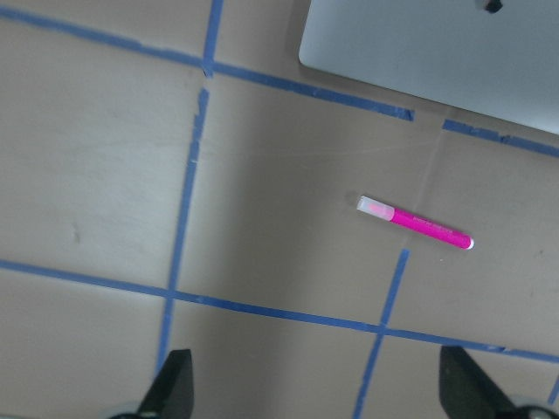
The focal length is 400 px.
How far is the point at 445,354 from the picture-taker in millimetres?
140

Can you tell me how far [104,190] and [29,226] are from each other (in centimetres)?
8.8

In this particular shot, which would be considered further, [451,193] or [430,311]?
[430,311]

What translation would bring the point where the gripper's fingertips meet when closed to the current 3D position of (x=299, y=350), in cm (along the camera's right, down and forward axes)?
(0.8, 10.4, 30.9)

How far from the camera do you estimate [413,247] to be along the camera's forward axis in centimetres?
44.2

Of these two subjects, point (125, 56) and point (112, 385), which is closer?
point (125, 56)

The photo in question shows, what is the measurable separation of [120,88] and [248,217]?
0.573ft

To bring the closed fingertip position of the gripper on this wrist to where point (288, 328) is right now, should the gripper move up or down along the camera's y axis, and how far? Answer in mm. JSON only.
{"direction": "down", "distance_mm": 76}

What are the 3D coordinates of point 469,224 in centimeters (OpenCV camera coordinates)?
(20.3, 1.5, 43.9)

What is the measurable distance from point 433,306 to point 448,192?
0.134m

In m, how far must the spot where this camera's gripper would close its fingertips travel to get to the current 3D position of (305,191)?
0.270

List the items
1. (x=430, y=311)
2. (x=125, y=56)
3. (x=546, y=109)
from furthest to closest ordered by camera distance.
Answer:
(x=430, y=311) > (x=546, y=109) > (x=125, y=56)

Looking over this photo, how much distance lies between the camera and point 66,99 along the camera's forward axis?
1.253 feet

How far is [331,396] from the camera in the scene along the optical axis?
0.489 m

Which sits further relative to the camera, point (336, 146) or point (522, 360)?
point (522, 360)

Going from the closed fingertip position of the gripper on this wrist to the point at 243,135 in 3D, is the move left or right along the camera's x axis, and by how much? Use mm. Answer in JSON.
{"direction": "left", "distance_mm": 50}

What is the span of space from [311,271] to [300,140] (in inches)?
5.62

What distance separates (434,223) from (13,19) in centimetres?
45.1

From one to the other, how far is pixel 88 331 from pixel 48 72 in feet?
0.894

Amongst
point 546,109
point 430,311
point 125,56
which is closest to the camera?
point 125,56

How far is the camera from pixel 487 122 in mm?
409

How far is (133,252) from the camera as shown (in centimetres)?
42.7

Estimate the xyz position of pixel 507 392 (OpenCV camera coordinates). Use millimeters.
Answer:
(281, 226, 502)

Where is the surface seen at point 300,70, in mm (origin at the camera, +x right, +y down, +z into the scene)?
(18, -134, 385)

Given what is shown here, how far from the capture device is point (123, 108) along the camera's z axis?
387 mm

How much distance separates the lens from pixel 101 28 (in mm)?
366

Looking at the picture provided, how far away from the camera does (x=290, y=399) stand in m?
0.486
